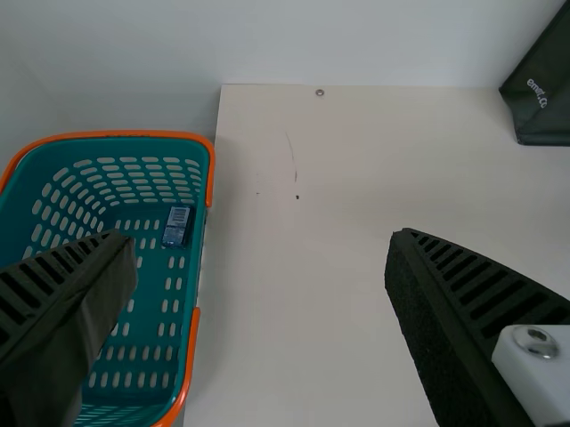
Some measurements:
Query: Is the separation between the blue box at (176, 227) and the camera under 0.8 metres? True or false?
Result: true
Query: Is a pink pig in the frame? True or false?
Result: false
